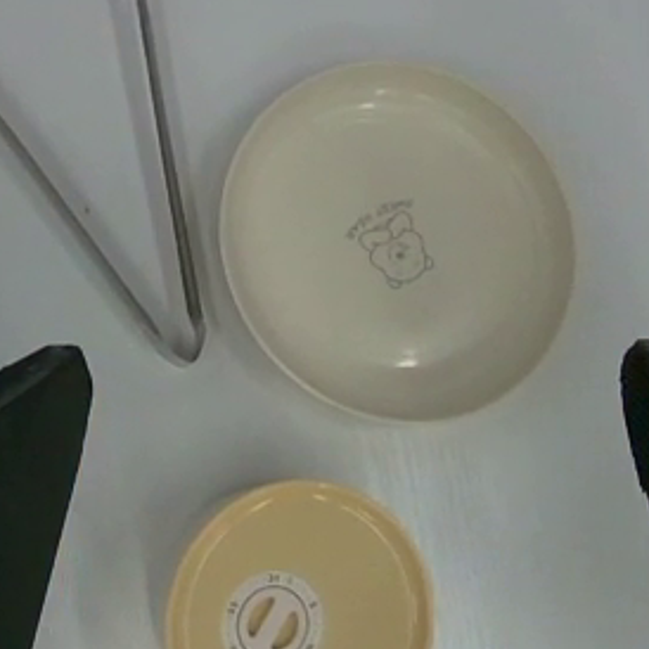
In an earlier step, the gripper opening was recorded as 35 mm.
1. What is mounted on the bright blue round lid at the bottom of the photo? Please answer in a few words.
The lid is pale yellow, with a dial.
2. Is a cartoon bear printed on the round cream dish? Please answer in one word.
Yes
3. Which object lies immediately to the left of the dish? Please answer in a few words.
A bent, V-shaped metal object.
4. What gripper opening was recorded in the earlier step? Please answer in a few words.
35 mm
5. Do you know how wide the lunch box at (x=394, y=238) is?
19.8 cm
